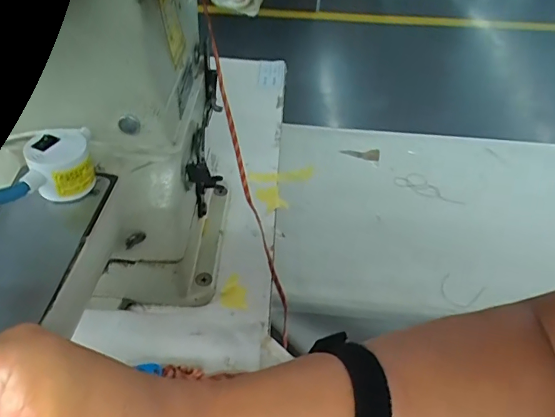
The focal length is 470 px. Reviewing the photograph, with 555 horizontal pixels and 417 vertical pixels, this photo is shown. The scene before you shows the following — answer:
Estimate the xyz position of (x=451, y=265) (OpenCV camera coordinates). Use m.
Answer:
(0.300, 0.098, 0.808)

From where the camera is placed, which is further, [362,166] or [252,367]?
[362,166]

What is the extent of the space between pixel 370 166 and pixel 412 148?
0.09 meters

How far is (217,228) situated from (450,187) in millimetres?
525

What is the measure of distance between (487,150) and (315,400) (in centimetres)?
82.3

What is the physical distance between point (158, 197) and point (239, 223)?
17.5cm

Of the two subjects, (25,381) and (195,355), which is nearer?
(25,381)

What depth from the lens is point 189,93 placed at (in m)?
0.38

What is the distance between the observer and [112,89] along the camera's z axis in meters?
0.31

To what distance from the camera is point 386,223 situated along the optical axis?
0.81 metres

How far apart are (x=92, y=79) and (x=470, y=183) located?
736 mm

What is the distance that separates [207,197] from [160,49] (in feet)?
0.69

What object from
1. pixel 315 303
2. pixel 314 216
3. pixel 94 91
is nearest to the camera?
pixel 94 91

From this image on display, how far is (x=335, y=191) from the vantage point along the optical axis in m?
0.85

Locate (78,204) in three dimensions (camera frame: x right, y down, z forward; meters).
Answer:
(-0.125, -0.003, 0.295)

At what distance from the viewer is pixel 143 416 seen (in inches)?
7.05

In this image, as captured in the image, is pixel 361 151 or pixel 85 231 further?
pixel 361 151

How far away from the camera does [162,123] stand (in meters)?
0.33

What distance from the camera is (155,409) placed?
184 millimetres

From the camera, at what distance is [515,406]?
10.18 inches

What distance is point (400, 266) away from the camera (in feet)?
2.47

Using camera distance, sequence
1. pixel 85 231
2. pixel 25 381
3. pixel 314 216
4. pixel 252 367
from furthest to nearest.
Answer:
pixel 314 216
pixel 252 367
pixel 85 231
pixel 25 381

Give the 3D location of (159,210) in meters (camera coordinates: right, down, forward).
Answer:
(-0.087, 0.001, 0.344)
